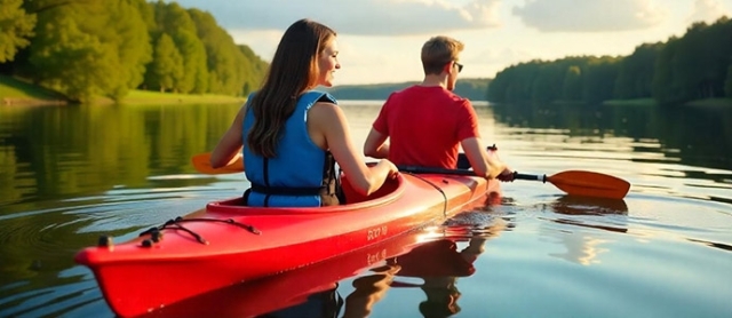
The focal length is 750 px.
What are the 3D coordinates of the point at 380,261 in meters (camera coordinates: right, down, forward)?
(0.10, 0.74, 5.39)

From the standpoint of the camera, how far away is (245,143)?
4.95 meters

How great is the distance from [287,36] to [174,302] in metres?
1.84

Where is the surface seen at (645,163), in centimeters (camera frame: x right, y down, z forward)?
(496, 7, 1324)

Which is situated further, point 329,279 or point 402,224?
point 402,224

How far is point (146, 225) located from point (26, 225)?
103cm

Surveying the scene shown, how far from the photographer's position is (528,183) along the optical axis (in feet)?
32.4

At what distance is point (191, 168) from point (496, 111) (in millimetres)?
51834

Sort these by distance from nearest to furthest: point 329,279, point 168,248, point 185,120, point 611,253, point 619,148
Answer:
point 168,248, point 329,279, point 611,253, point 619,148, point 185,120

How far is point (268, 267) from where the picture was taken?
473 centimetres

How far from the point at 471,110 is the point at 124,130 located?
15.8 metres

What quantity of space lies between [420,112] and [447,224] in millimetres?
1130

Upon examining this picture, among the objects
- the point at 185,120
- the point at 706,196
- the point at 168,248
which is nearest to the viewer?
the point at 168,248

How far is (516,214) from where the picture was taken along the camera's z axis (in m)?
7.41

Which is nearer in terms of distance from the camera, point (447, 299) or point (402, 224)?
point (447, 299)

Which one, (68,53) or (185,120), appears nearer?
(185,120)

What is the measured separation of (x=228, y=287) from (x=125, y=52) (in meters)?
49.4

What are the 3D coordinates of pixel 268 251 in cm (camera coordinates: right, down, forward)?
(-61, 57, 465)

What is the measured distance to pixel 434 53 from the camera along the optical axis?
7.11 metres

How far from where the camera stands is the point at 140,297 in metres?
3.85

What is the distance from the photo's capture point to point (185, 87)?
67.7m

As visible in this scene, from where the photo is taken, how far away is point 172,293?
4.05 m

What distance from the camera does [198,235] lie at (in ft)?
13.9
